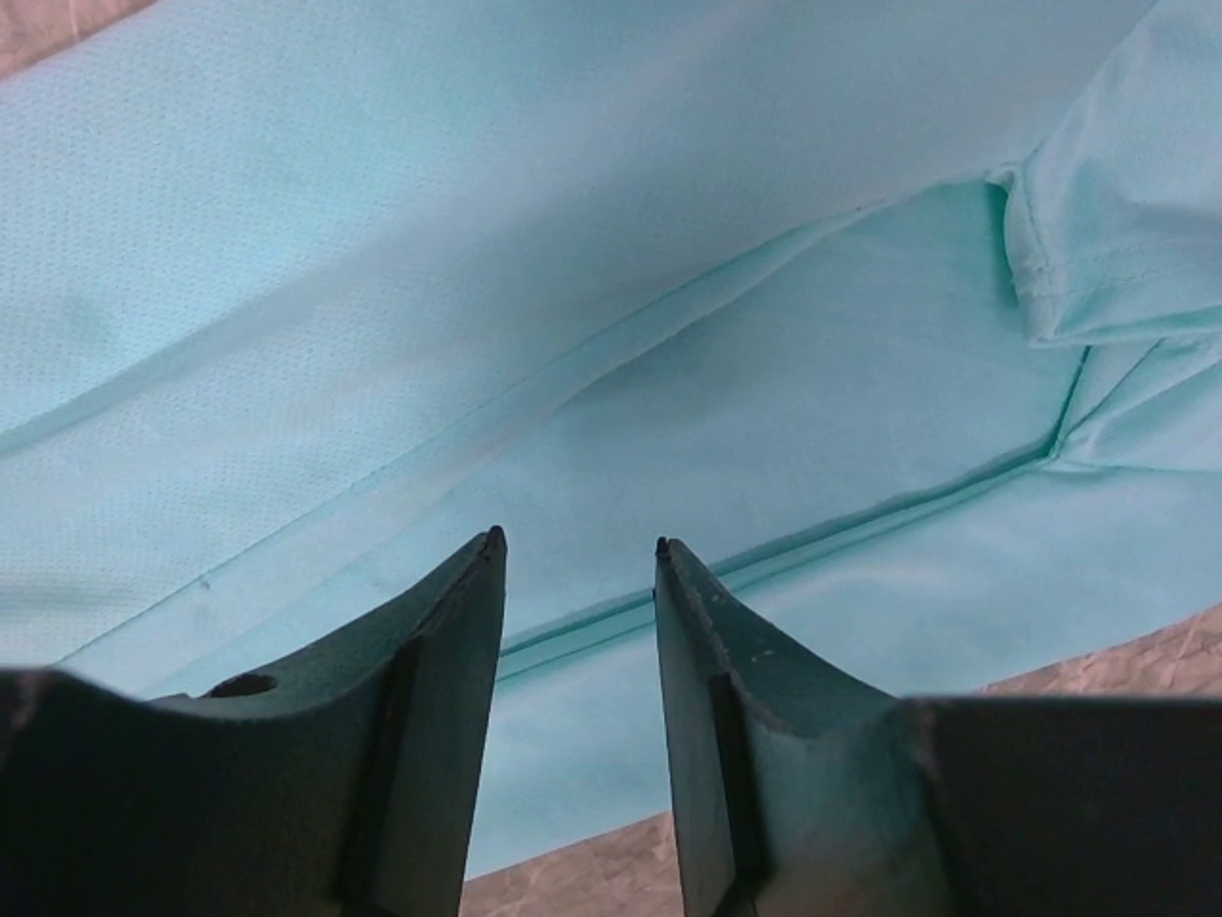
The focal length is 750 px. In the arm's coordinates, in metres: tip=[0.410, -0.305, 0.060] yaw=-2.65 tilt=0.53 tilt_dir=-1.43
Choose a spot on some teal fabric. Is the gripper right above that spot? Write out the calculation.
Teal fabric: at (825, 295)
Going straight down, the gripper lands at: (552, 469)
Gap right in the picture ≈ 0.067 m
Gap up in the picture ≈ 0.043 m
Picture right, in the arm's axes = (cos(yaw), sin(yaw)) = (cos(-2.65), sin(-2.65)) = (-0.882, -0.472)
Picture up, in the arm's axes = (-sin(yaw), cos(yaw)) = (0.472, -0.882)
Move = gap right × picture right + gap up × picture up = 0.067 × (-0.882, -0.472) + 0.043 × (0.472, -0.882) = (-0.039, -0.070) m
New position = tip + move = (0.410, -0.305) + (-0.039, -0.070) = (0.371, -0.375) m
Distance to move = √((-0.039)² + (-0.070)²) = 0.080 m
Lined up (within 0.02 m)? 0.080 ≥ 0.02, so no
